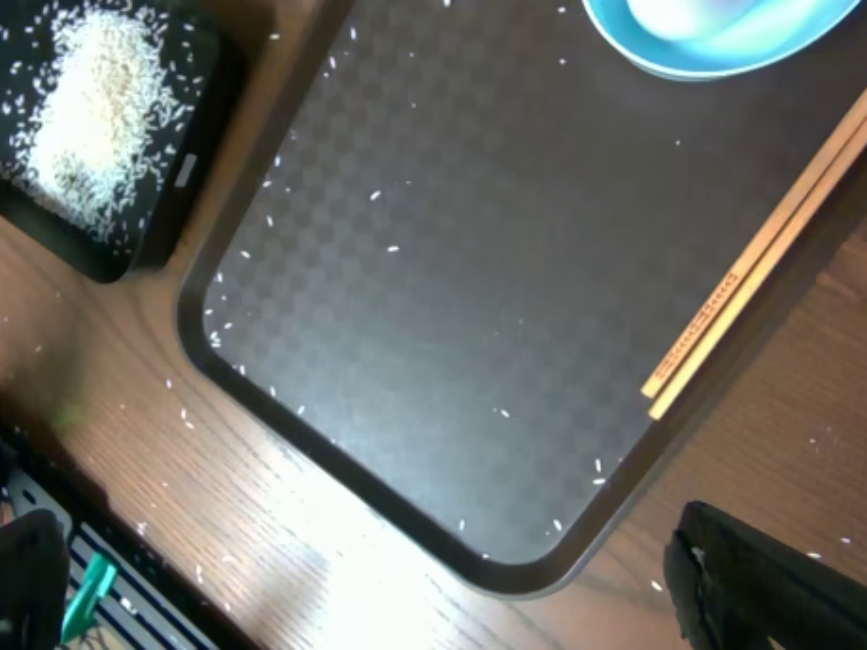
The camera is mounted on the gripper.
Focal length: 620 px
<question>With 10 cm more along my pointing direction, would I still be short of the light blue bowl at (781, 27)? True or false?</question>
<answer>true</answer>
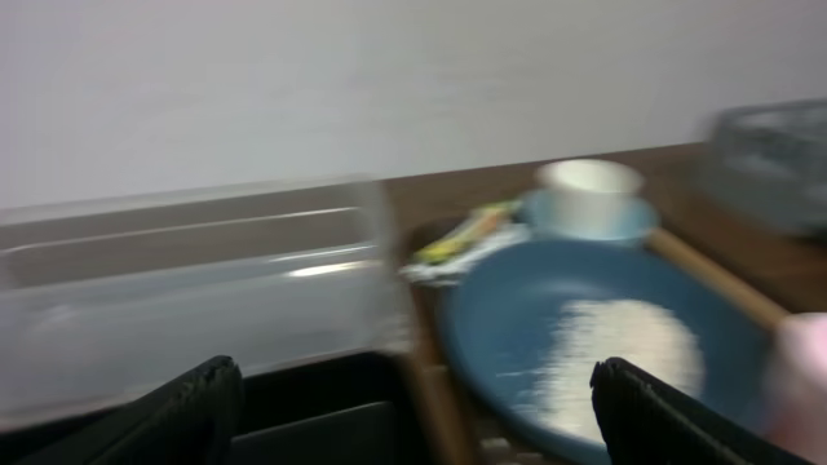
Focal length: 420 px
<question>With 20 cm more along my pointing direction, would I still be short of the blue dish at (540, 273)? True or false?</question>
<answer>true</answer>
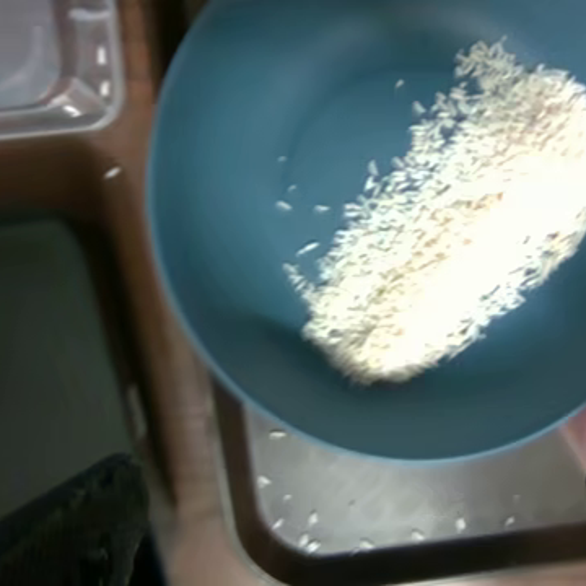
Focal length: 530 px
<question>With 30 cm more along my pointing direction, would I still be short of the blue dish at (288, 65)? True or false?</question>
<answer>false</answer>
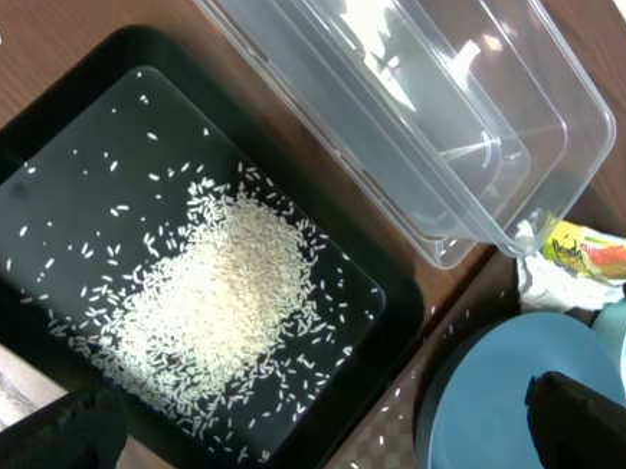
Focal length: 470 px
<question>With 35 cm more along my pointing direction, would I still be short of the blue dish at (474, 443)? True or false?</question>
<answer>false</answer>
